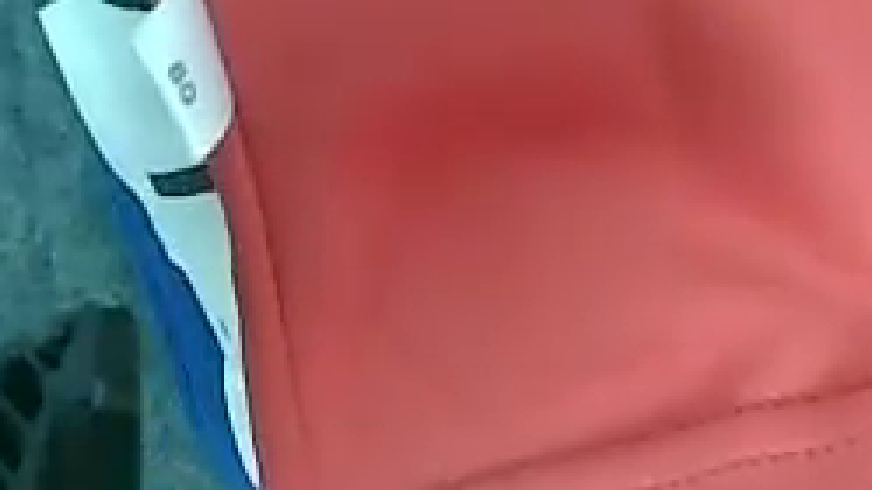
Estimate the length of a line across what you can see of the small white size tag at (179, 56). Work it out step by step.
Real size ≈ 1.7 cm
Edge pixels: (162, 3), (211, 152)
Apparent size = √((211 − 162)² + (152 − 3)²) = 157 px
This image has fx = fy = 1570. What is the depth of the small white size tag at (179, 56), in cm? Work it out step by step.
Distance = focal length × real size / apparent size = 1570 × 1.7 / 157 = 17.0 cm
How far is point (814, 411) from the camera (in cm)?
18.4
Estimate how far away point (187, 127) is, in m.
0.174
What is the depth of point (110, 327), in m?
0.127
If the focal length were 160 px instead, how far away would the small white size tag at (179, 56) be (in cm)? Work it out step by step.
Distance = focal length × real size / apparent size = 160 × 1.7 / 157 = 1.7 cm
